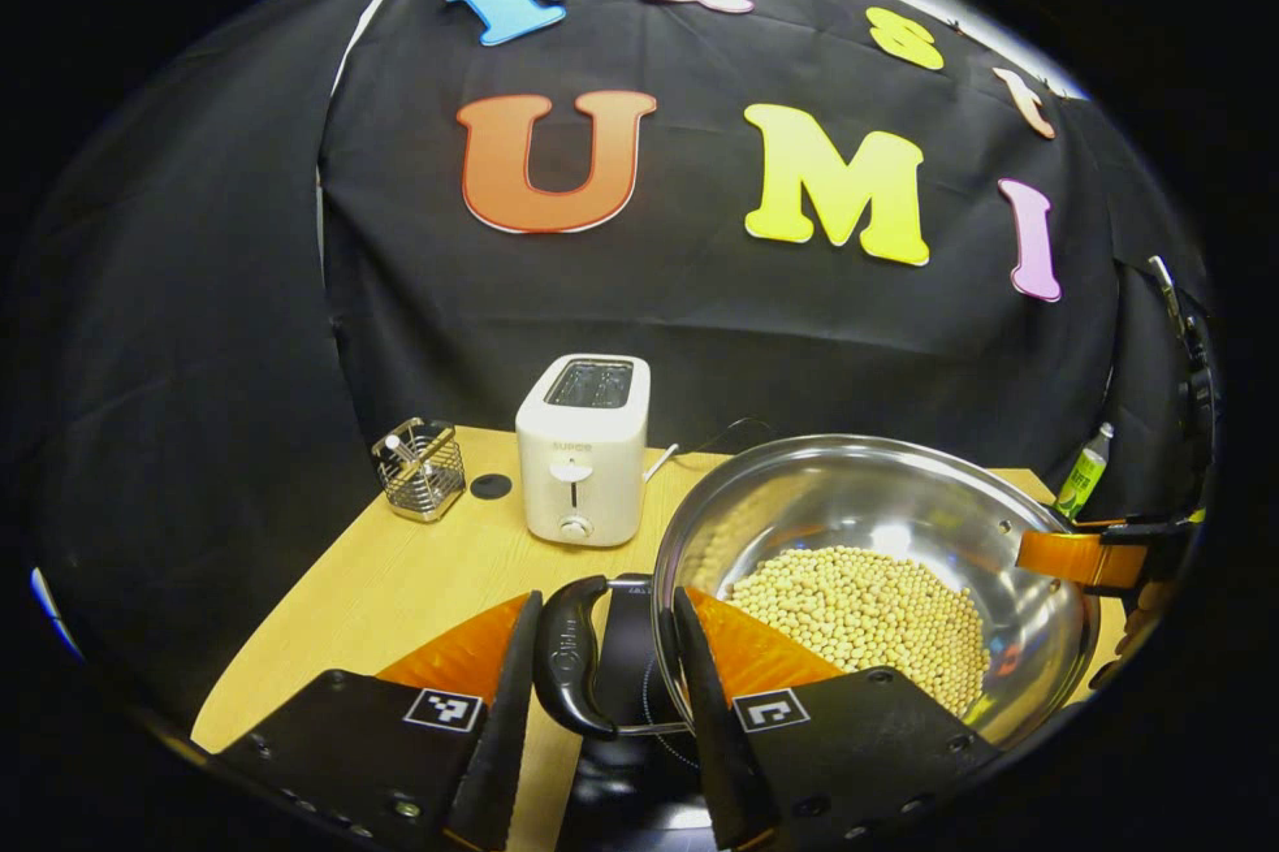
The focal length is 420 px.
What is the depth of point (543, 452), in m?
0.35
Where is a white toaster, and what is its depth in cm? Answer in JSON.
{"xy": [580, 448], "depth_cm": 34.6}
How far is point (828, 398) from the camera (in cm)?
64.9
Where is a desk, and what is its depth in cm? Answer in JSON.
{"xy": [402, 582], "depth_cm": 32.1}
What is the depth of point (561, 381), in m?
0.43
